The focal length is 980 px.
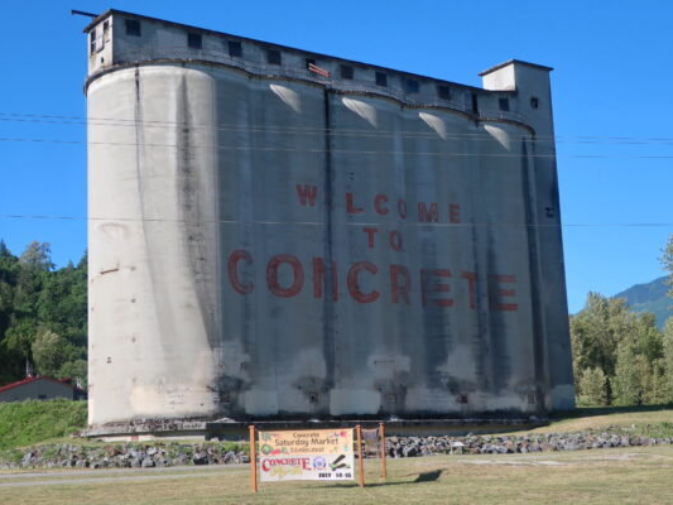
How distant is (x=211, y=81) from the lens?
4750 centimetres

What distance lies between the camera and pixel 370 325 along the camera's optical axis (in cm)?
5044

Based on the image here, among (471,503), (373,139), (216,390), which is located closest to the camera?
(471,503)

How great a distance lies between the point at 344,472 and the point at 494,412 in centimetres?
3426

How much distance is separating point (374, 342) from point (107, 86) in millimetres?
18494

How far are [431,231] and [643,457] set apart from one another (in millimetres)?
25776

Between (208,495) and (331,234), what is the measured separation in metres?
29.8

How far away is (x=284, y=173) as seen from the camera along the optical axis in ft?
162

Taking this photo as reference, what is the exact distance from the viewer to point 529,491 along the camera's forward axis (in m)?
20.8

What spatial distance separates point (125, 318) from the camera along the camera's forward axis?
45162 millimetres

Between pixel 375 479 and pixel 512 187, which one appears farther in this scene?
pixel 512 187

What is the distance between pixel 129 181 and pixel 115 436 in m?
11.8

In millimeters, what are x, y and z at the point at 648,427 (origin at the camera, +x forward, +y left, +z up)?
(46052, -14537, -8153)

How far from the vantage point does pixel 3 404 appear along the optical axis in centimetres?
6270

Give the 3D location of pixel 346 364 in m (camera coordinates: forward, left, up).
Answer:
(49.51, -0.51, -5.63)

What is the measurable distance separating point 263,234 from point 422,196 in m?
10.8

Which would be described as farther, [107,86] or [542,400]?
[542,400]

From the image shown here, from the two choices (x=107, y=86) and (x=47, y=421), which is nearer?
(x=107, y=86)

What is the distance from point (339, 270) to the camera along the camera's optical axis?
1976 inches

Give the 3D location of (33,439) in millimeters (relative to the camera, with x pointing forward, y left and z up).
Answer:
(54548, 16901, -10459)

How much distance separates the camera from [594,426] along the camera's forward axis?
48679 millimetres

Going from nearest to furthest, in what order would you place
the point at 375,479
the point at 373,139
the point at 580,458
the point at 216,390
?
1. the point at 375,479
2. the point at 580,458
3. the point at 216,390
4. the point at 373,139

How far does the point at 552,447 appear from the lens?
3823 centimetres
